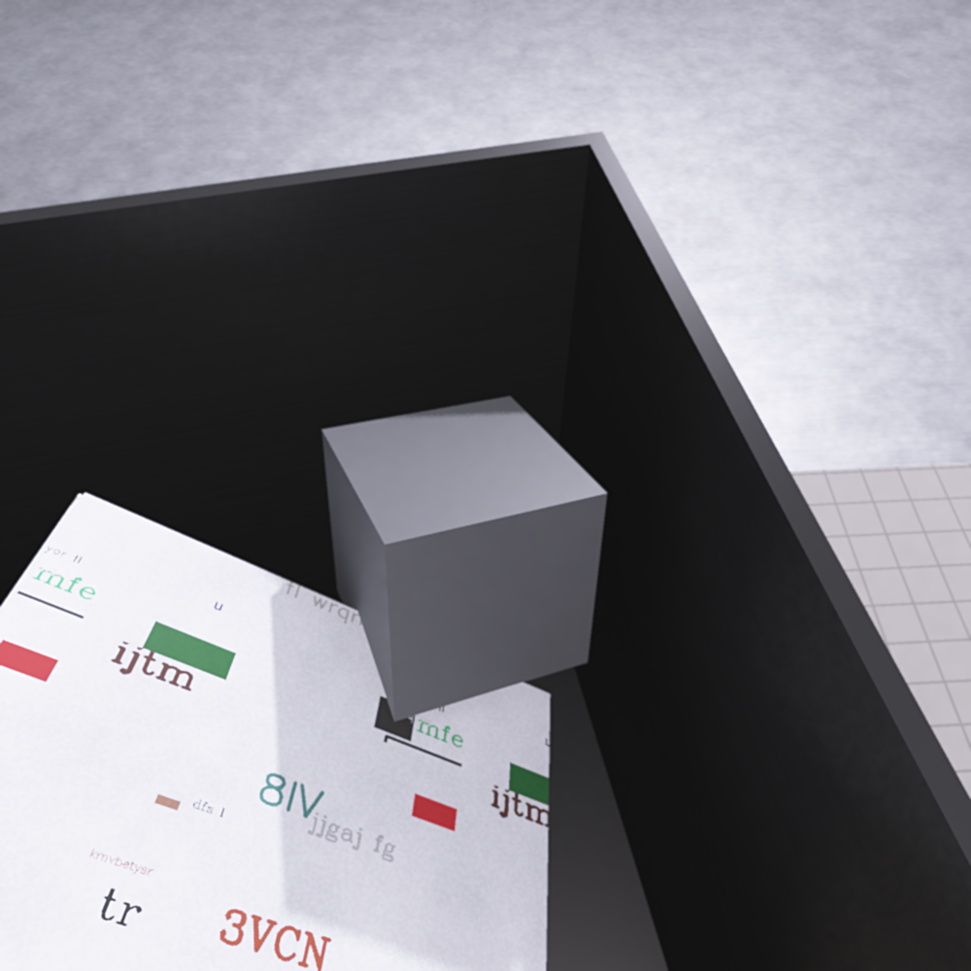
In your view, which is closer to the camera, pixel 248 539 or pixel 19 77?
pixel 248 539

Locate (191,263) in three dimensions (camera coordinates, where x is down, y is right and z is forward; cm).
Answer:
(-5.7, -7.5, 21.5)

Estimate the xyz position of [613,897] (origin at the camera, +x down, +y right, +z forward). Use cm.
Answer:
(15.1, 4.7, 30.9)

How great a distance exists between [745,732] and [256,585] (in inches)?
4.42

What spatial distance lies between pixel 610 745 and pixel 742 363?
112.4cm

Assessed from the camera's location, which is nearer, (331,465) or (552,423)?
(331,465)

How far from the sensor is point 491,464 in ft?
0.595

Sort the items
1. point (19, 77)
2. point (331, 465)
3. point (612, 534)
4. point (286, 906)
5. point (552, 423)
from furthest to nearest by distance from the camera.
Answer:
point (19, 77) → point (552, 423) → point (612, 534) → point (331, 465) → point (286, 906)

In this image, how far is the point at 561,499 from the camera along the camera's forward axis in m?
0.170

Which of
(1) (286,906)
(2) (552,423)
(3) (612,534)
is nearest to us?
(1) (286,906)

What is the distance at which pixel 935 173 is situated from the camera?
1641mm

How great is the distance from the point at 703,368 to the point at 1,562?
0.252 meters

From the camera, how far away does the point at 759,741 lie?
17.7 cm

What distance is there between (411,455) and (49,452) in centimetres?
13.9

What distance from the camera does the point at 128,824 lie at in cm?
14.0

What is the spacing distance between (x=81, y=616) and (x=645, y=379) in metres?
0.135

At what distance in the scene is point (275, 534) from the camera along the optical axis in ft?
1.041

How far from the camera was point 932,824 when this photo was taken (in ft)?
0.394

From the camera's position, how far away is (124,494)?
0.920 ft

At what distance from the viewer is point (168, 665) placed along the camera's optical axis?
0.535 feet

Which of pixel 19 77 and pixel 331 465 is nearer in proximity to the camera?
pixel 331 465

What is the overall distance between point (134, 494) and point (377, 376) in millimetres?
94

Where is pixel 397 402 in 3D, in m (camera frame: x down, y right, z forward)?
(-0.027, -0.029, 0.274)
